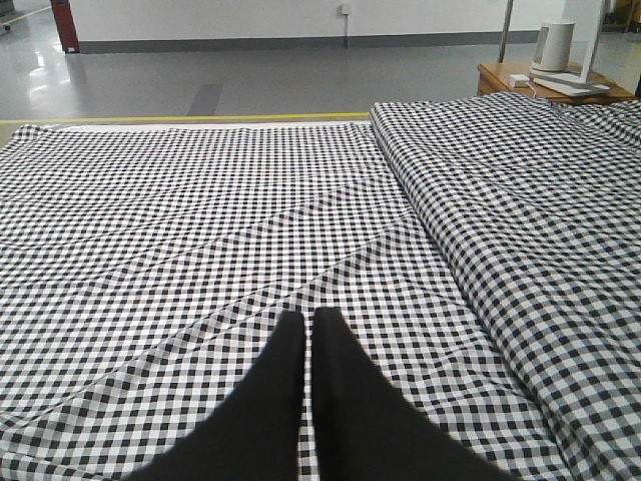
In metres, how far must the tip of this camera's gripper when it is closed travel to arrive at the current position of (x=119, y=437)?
0.553

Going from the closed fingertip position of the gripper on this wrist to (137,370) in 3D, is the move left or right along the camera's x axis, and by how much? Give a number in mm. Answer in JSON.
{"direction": "left", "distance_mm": 226}

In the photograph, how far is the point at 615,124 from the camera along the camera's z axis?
49.88 inches

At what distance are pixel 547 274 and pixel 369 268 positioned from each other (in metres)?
0.280

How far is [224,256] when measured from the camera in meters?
0.888

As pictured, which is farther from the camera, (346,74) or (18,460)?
(346,74)

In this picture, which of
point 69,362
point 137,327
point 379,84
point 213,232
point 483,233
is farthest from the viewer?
point 379,84

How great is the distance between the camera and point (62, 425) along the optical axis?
583mm

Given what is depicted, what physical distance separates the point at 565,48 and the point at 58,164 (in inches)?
67.91

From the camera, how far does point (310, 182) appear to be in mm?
1127

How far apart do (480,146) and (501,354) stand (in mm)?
580

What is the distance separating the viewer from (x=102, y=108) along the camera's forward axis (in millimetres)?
3309

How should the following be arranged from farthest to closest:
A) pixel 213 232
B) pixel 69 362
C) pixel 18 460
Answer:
pixel 213 232, pixel 69 362, pixel 18 460

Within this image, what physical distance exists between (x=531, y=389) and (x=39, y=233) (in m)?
0.895

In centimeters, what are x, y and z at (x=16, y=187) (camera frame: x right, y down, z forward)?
(-67.6, -7.9, 114.3)

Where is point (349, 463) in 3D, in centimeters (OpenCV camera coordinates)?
(0.5, 2.9, 6.0)

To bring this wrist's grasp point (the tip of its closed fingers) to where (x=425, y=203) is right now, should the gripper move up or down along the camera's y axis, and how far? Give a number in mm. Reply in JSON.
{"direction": "up", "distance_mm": 64}

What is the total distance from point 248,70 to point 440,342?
142.55 inches

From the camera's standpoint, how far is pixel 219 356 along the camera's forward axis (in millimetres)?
681

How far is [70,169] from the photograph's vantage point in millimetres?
1218

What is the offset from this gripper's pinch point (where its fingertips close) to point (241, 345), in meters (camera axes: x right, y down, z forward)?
(-0.096, 0.145, 0.578)

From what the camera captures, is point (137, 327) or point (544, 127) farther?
point (544, 127)

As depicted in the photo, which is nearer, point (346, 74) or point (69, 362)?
point (69, 362)

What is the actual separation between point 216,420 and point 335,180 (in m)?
1.068

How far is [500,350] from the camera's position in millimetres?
656

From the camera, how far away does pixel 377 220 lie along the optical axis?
97.0 centimetres

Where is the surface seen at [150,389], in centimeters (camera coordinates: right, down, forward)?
(-20.3, 21.4, 63.3)
